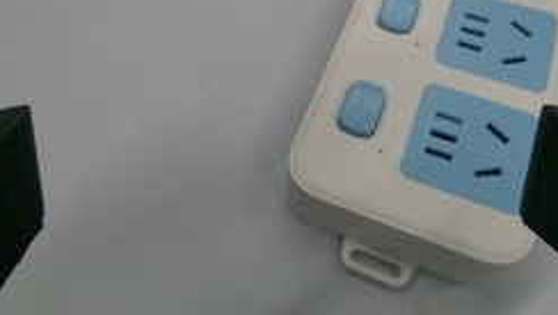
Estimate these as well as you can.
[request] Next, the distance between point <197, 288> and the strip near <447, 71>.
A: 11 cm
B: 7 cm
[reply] A: 11 cm
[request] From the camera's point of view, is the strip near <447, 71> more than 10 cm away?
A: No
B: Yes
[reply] B: Yes
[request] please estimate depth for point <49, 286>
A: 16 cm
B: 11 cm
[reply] A: 16 cm
